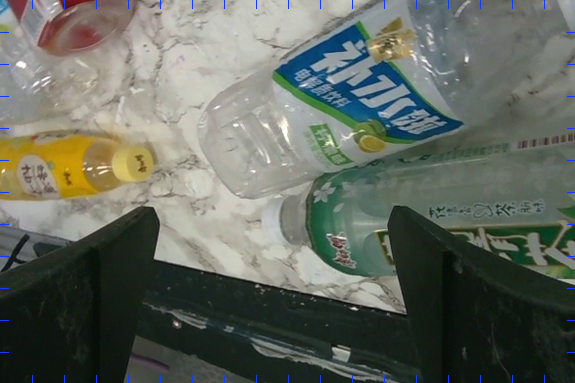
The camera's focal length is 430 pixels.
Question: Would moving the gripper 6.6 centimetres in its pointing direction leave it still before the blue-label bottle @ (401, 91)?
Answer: nope

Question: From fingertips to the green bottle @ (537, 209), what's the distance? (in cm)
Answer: 9.8

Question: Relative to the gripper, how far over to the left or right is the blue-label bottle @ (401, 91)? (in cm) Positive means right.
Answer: 5.0

